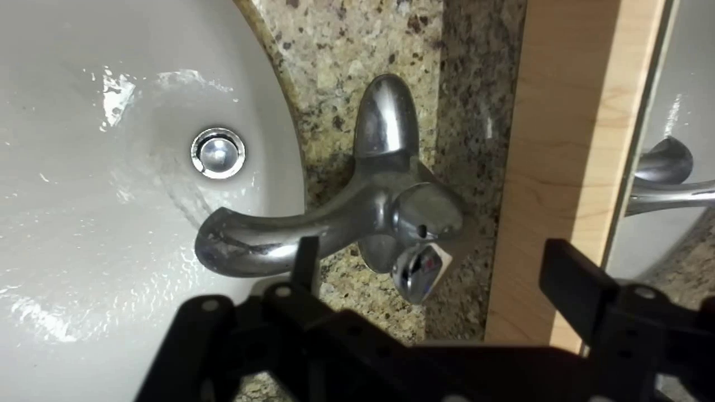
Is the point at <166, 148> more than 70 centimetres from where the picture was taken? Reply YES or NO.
NO.

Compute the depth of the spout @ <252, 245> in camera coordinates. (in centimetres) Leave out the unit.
22.2

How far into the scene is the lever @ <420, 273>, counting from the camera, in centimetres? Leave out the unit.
16.7

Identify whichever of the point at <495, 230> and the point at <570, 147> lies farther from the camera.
point at <495, 230>

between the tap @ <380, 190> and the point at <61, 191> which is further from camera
point at <61, 191>

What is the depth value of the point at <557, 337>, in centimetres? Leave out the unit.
24.4

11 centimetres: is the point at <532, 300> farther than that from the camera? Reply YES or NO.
YES.

